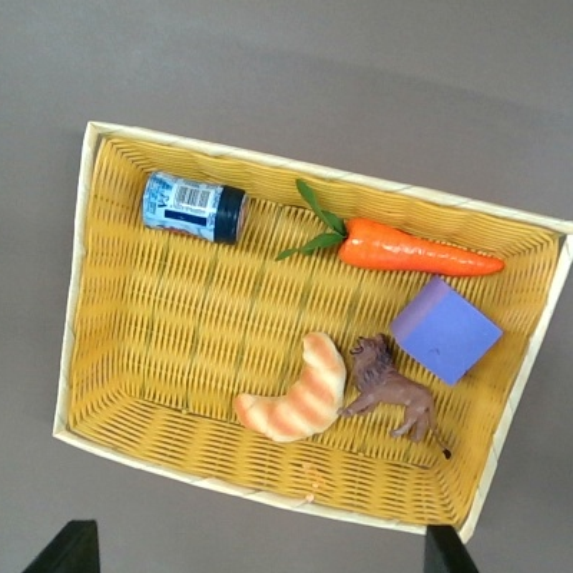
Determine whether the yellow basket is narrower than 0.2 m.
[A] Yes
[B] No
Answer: B
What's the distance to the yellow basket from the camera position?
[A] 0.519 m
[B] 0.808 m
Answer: A
